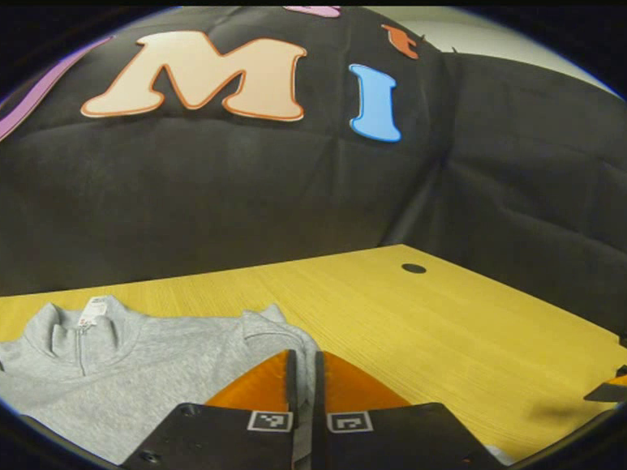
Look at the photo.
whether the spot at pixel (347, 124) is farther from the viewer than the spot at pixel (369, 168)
No
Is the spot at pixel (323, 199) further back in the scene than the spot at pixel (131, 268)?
Yes
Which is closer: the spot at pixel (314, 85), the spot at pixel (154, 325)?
The spot at pixel (154, 325)
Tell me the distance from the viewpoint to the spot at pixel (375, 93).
About 46.3 centimeters
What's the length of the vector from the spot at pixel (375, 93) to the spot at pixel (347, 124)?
About 11.7 centimeters
